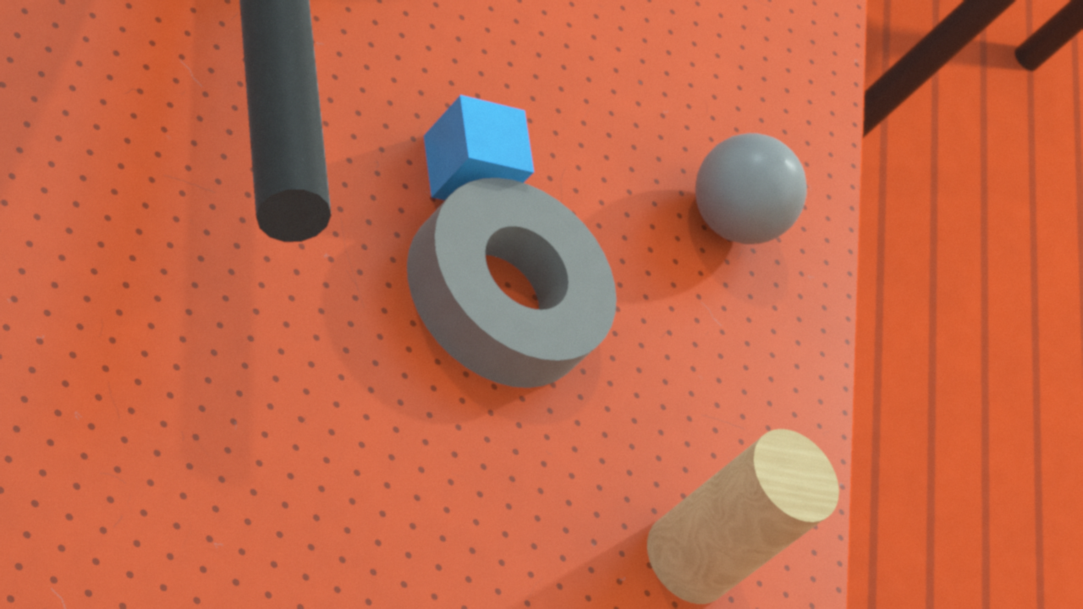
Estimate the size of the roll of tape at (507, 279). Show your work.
Real span ≈ 6.8 cm
Endpoints: (437, 209), (585, 357)
Apparent span = √((585 - 437)² + (357 - 209)²) = 209 px
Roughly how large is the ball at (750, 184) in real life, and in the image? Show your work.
Real span ≈ 3.9 cm
Endpoints: (742, 134), (760, 243)
Apparent span = √((760 - 742)² + (243 - 134)²) = 110 px
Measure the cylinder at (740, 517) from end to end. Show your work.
Real span ≈ 6.9 cm
Endpoints: (659, 578), (824, 454)
Apparent span = √((824 - 659)² + (578 - 454)²) = 206 px
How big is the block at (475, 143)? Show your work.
Real span ≈ 3.5 cm
Endpoints: (426, 151), (528, 136)
Apparent span = √((528 - 426)² + (151 - 136)²) = 103 px
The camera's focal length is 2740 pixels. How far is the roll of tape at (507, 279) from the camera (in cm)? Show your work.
Depth = focal length × real span / apparent span = 2740 × 6.8 / 209 = 89.1 cm
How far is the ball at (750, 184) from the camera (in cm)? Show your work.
Depth = focal length × real span / apparent span = 2740 × 3.9 / 110 = 97.1 cm
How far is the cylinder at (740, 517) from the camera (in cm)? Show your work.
Depth = focal length × real span / apparent span = 2740 × 6.9 / 206 = 91.8 cm
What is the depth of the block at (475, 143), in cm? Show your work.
Depth = focal length × real span / apparent span = 2740 × 3.5 / 103 = 93.1 cm
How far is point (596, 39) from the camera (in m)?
1.010
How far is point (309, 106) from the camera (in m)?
0.820
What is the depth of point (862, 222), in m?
2.322
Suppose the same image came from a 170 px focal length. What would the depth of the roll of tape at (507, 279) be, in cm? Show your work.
Depth = focal length × real span / apparent span = 170 × 6.8 / 209 = 5.5 cm
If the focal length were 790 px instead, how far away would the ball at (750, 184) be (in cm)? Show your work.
Depth = focal length × real span / apparent span = 790 × 3.9 / 110 = 28.0 cm
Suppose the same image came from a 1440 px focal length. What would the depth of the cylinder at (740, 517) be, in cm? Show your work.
Depth = focal length × real span / apparent span = 1440 × 6.9 / 206 = 48.2 cm
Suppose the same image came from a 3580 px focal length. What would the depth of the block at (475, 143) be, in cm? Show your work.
Depth = focal length × real span / apparent span = 3580 × 3.5 / 103 = 121.7 cm
